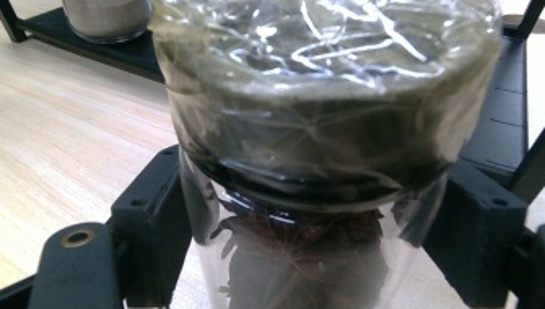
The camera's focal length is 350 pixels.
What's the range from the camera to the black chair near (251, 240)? No black chair in view.
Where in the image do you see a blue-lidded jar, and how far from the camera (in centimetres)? Not visible.
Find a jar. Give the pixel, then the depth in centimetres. (309, 194), 5.5 centimetres
